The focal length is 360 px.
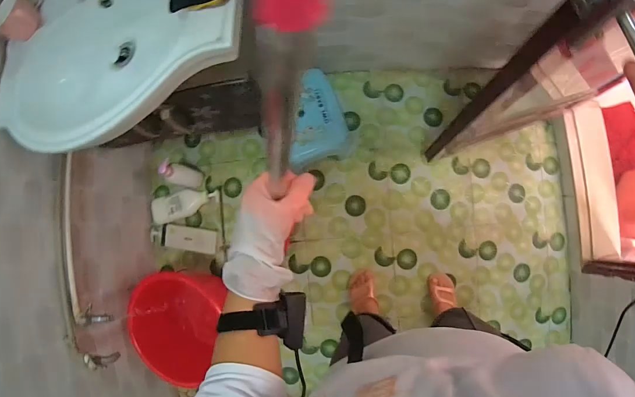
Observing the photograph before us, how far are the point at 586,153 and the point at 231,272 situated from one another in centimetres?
133.2

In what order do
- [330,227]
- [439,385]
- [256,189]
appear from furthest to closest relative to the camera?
1. [330,227]
2. [256,189]
3. [439,385]

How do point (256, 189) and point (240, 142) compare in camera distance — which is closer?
point (256, 189)

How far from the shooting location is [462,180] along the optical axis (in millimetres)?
1216

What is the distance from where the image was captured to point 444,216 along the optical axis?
120.5cm

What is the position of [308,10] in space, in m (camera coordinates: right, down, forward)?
(-0.047, -0.539, 0.929)

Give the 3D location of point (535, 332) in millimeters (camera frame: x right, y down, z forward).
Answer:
(823, 521, 1115)

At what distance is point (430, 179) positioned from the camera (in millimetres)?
1219

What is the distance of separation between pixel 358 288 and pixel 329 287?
10.5cm

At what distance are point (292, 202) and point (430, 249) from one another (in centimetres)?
92.2

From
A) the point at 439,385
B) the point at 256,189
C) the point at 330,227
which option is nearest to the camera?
the point at 439,385

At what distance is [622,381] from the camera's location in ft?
0.498

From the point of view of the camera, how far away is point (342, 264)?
1.236m

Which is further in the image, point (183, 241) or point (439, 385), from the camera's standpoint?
point (183, 241)

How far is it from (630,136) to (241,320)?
1.819 m

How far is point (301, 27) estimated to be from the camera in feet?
3.138

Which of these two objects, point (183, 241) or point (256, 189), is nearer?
point (256, 189)

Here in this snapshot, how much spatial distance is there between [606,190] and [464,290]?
0.696m

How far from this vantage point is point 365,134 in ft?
4.076

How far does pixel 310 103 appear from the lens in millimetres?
1101

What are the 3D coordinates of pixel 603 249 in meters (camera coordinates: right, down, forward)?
(1.072, 0.185, 1.021)

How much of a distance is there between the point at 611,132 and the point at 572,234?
27.92 inches

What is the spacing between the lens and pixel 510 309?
1.139m
